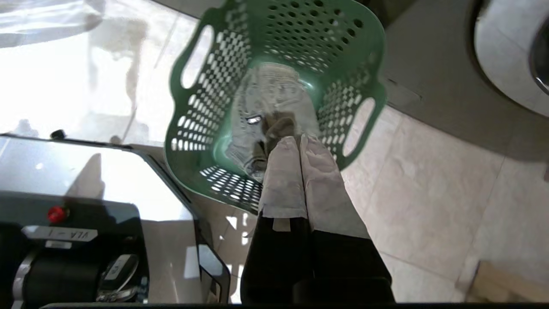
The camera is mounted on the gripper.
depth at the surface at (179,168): 45.2 centimetres
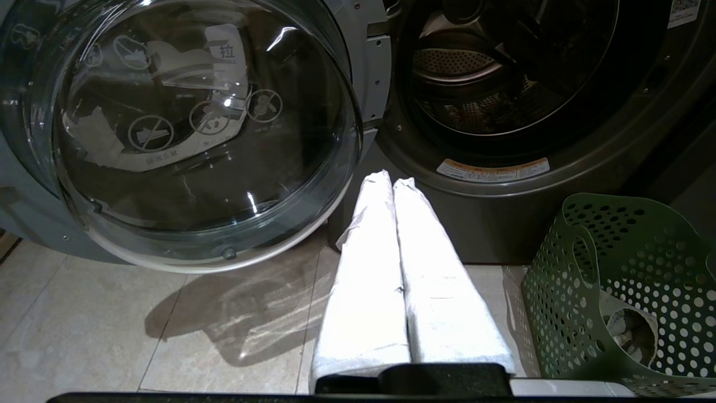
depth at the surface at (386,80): 56.8 centimetres
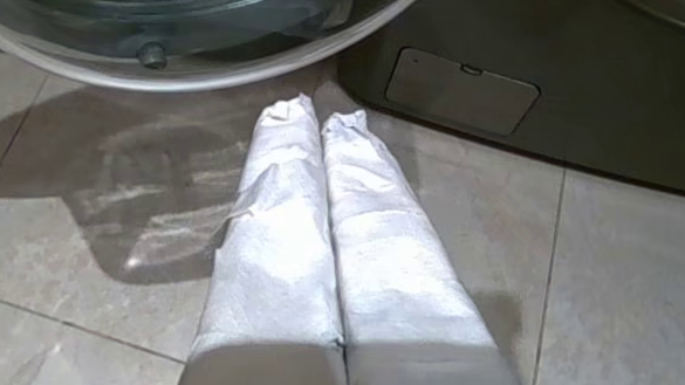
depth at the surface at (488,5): 80.3 centimetres
